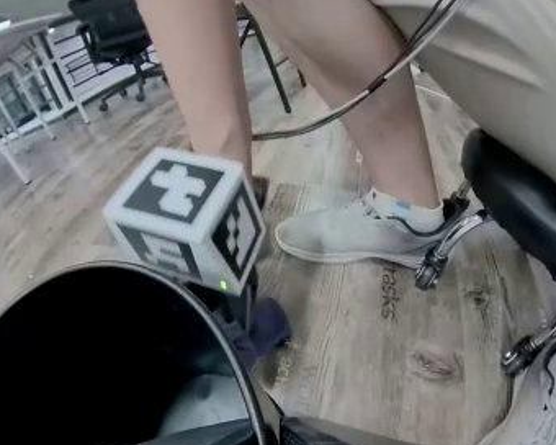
Operator: Judging from the image, how far is the spot at <308, 290> from the spot at <309, 166>? Use cm.
Robot: 38.7 centimeters
Operator: How distant is the spot at <56, 236> from the spot at <440, 242>? Use cm.
Robot: 94.0 centimeters
Operator: What's the range from the camera to the spot at <56, 236>? Use cm.
Robot: 59.3 centimeters
Operator: Is the spot at <308, 290> or is the spot at <309, 166> the farther one from the camera?
Robot: the spot at <309, 166>
Operator: Distance, the spot at <391, 395> to the spot at <296, 205>? Use cm.
Robot: 40.9 centimeters
